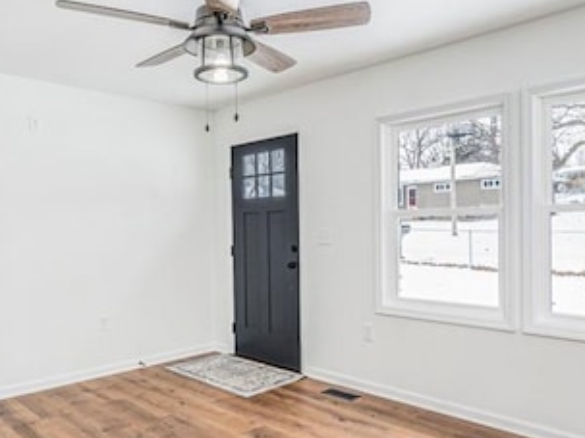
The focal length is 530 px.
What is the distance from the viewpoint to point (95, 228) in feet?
14.9

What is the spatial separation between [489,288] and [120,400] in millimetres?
2775

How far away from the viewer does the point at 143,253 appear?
4.86 m

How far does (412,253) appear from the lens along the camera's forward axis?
13.0 ft

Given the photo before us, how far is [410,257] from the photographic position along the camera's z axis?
398 cm

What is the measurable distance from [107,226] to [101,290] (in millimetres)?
563

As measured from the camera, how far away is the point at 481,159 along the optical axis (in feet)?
11.7

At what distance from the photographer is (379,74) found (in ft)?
13.1

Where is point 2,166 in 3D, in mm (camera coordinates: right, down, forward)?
(-2232, -393, 4005)

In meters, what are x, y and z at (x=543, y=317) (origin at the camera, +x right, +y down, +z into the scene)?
(1.51, 0.60, 3.18)

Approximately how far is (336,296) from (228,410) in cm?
125

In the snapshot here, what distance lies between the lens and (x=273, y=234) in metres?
4.78

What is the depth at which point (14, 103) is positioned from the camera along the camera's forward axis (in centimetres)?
407

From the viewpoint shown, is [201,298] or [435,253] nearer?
[435,253]

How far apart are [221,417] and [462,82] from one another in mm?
2762

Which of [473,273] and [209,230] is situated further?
[209,230]

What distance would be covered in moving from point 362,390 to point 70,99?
11.1ft

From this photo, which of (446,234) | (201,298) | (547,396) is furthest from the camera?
(201,298)

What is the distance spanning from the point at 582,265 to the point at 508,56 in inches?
52.5

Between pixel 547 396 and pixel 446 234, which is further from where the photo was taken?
pixel 446 234

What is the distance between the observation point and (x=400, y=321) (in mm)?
3860

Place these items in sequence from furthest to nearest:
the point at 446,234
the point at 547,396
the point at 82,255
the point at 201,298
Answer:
the point at 201,298 → the point at 82,255 → the point at 446,234 → the point at 547,396

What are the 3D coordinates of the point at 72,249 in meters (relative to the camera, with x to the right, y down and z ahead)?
(-1.87, 0.27, 4.39)
